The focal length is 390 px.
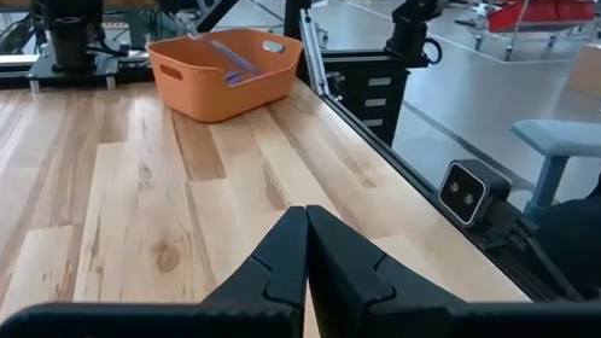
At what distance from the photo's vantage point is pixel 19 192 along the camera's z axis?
34.8 cm

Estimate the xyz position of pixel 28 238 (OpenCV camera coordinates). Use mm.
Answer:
(-220, 56, 300)

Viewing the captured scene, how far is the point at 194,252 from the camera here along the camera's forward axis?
1.002 ft

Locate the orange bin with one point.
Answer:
(226, 69)

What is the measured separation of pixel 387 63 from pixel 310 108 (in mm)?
255

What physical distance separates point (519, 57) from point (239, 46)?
454.4 cm

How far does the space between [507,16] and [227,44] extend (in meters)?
4.284

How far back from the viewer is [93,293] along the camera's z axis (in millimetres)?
262

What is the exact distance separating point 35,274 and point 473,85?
3.691 meters

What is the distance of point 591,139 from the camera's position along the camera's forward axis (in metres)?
0.681

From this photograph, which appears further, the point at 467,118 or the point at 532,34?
the point at 532,34

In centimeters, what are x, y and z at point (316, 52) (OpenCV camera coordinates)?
(2.5, -18.9, 63.2)

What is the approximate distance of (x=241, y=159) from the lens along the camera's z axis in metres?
0.431

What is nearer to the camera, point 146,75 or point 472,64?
point 146,75

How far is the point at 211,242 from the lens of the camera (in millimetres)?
318

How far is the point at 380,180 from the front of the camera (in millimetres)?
421

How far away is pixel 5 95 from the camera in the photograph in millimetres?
523

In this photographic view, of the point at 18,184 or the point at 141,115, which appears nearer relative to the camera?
the point at 18,184
